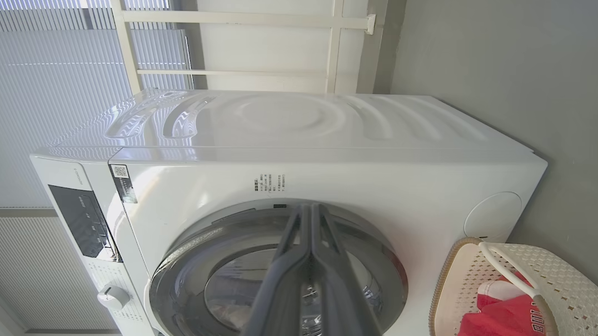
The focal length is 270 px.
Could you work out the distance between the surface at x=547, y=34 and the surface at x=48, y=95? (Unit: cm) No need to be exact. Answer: ~163 centimetres
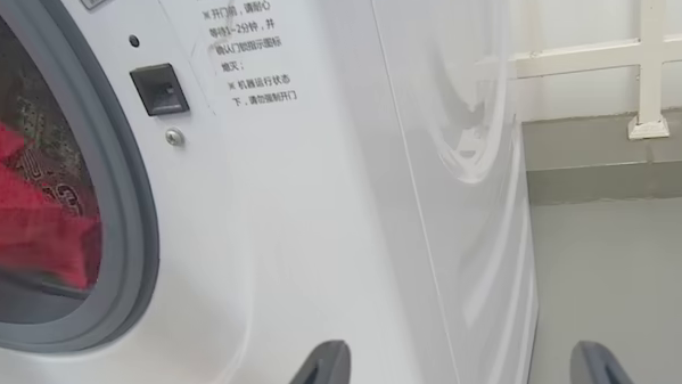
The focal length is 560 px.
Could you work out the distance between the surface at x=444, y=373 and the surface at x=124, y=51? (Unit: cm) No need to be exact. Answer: ~23 centimetres
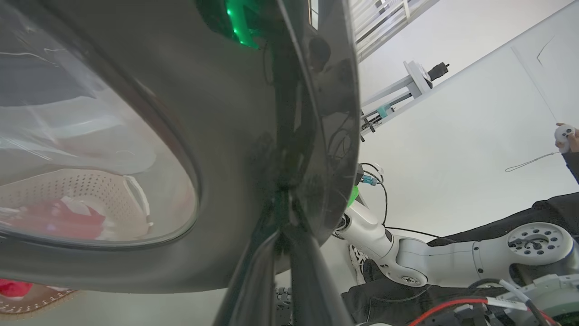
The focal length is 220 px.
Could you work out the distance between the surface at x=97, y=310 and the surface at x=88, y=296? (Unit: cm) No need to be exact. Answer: ~3 centimetres
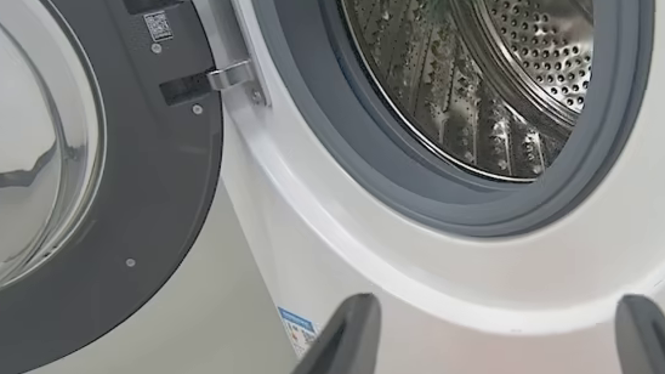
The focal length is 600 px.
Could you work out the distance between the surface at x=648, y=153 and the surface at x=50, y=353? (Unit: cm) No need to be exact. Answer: ~51 centimetres
